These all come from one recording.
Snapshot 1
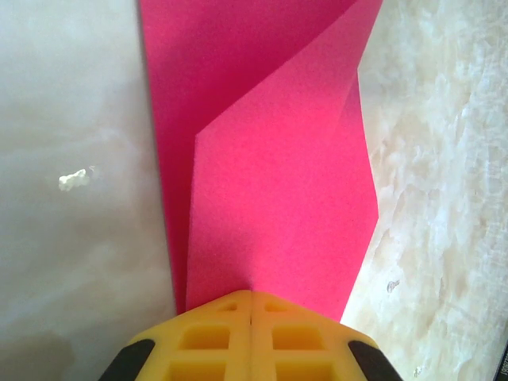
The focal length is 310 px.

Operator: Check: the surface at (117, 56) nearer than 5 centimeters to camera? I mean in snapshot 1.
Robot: Nope.
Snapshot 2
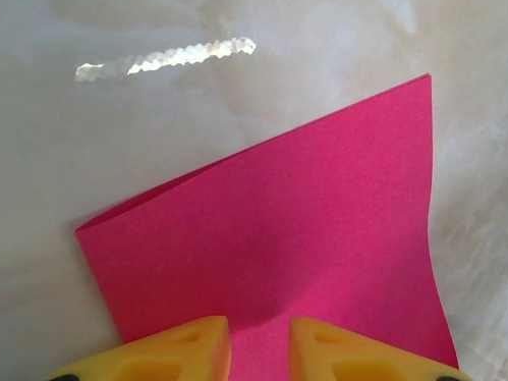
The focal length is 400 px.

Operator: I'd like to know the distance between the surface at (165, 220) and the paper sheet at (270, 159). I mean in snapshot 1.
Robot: I get 3.9 centimeters.
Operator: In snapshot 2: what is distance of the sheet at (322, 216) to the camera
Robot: The camera is 9.7 centimeters from the sheet at (322, 216).
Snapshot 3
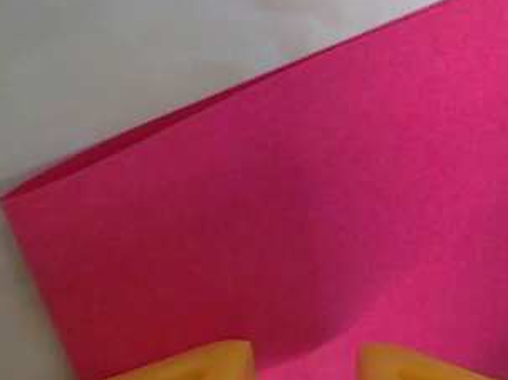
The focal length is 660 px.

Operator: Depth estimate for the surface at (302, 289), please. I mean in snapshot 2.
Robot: 10.0 centimeters from the camera.
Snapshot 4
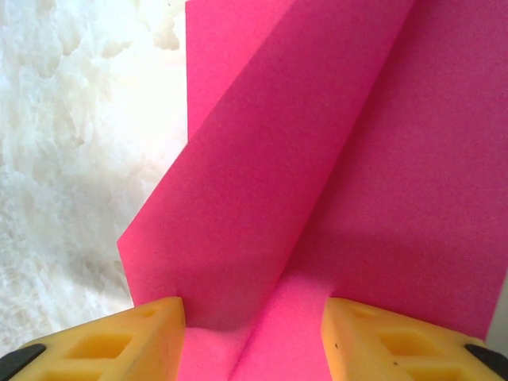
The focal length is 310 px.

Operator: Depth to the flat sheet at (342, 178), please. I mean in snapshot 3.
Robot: About 9.0 centimeters.
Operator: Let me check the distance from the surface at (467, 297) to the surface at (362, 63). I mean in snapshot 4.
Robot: roughly 5.9 centimeters
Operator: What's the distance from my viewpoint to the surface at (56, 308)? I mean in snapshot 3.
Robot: The camera is 7.7 centimeters from the surface at (56, 308).
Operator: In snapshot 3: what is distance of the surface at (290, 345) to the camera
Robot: Close to 9.6 centimeters.
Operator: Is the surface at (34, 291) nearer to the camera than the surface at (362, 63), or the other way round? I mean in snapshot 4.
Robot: The surface at (362, 63) is the nearer one.
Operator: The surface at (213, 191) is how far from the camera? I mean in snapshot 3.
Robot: I'd estimate 8.0 centimeters.
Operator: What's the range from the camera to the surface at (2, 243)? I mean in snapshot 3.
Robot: It's about 7.2 centimeters away.
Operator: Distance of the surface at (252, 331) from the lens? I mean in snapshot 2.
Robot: Around 9.5 centimeters.
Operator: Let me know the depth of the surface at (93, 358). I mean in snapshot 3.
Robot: Close to 8.1 centimeters.
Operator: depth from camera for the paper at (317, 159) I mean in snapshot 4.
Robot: Estimated at 8.2 centimeters.
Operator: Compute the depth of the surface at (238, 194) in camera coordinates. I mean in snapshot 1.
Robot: Depth: 9.2 centimeters.
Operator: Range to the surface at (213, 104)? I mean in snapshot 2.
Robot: It's about 7.5 centimeters away.
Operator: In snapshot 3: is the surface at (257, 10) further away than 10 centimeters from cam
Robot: Nope.
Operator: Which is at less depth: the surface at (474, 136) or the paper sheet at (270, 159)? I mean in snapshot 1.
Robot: The closer one is the paper sheet at (270, 159).
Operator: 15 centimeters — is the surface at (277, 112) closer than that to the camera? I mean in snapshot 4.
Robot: Yep.
